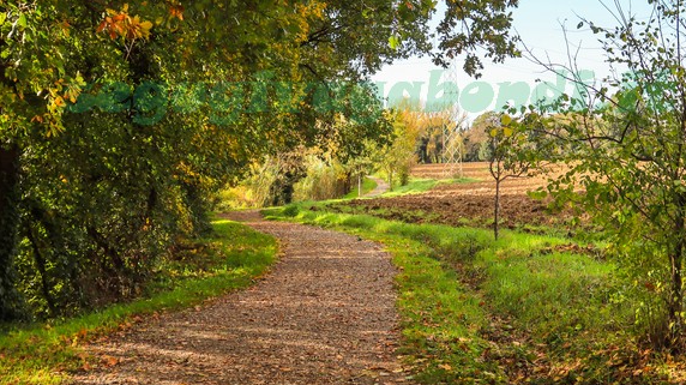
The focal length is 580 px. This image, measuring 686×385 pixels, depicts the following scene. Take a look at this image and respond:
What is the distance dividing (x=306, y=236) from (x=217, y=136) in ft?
34.9

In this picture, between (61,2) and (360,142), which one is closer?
(61,2)

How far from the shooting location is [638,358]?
6361 mm

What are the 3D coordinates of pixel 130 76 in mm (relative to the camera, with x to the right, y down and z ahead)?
(-3720, -2053, 10105)

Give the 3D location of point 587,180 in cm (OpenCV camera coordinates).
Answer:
(250, -13, 586)

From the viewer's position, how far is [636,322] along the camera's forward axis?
21.5ft

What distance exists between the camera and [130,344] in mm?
7757

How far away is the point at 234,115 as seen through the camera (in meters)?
12.0

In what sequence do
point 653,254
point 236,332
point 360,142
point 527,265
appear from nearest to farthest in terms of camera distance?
1. point 653,254
2. point 236,332
3. point 527,265
4. point 360,142

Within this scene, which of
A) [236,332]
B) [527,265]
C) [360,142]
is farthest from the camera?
[360,142]

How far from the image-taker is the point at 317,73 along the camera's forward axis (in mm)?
15460

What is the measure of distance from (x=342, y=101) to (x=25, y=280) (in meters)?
8.94

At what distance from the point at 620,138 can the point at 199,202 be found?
553 inches

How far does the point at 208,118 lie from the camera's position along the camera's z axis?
452 inches

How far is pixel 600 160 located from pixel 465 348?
3150 millimetres

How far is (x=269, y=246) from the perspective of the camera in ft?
61.1

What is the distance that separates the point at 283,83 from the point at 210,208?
1026 cm

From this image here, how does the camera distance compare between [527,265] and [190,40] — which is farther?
[527,265]

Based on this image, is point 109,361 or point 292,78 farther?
point 292,78

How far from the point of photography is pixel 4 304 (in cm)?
978

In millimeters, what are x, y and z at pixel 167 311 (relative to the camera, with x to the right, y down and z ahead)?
(-2895, 1940, 9800)

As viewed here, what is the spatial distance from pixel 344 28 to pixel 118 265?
26.6 feet

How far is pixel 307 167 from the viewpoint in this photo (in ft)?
133
